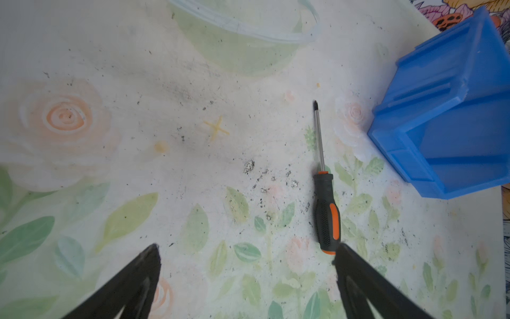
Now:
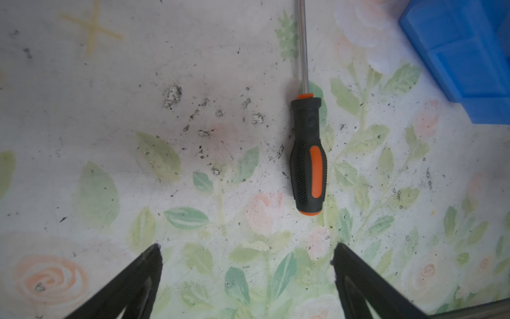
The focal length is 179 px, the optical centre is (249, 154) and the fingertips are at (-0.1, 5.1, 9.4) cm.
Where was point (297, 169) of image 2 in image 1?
[322, 218]
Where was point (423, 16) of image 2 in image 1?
[381, 135]
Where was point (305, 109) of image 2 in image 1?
[324, 180]
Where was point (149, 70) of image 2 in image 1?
[239, 151]
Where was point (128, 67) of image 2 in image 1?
[229, 149]
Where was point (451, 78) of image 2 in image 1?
[402, 168]
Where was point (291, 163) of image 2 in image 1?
[316, 214]
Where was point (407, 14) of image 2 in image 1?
[372, 132]
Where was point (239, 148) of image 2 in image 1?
[283, 202]
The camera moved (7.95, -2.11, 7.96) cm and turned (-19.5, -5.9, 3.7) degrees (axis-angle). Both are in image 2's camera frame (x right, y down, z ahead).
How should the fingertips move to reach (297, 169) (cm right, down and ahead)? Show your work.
In image 1: (322, 218)
Lens distortion: small
Corrected for the turn = (322, 218) rotated by (19.5, 5.9, -3.7) degrees = (342, 151)
Parallax in x = 342 - 297 = 45 px
Pixels from centre = 342 - 249 = 93 px
Depth = (focal length · move right - pixels from centre · move ahead) / parallax = (179 · 7.95 - 93 · 7.96) / 45 = (1423.05 - 740.28) / 45 = 682.77 / 45 = 15.2 cm
Right of the camera = (x - centre x) · depth / focal length = (297 - 249) · 15.2 / 179 = 4.1 cm
Down from the camera = (y - centre y) · depth / focal length = (169 - 154) · 15.2 / 179 = 1.3 cm
Offset = (right, down, depth) - fingertips = (4.1, 1.3, 15.2) - (-0.1, 5.1, 9.4) = (4.2, -3.8, 5.8) cm
Between the fingers? no
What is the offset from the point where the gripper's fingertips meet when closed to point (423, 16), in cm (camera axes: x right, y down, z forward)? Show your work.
In image 1: (381, 135)
Lens distortion: small, but non-square pixels can throw off triangulation
Estimated depth ≈ 14.9 cm
Right of the camera ≈ 14.6 cm
Down from the camera ≈ -10.7 cm
Offset = (right, down, depth) - fingertips = (14.6, -10.7, 14.9) - (-0.1, 5.1, 9.4) = (14.7, -15.8, 5.5) cm
Between the fingers? no
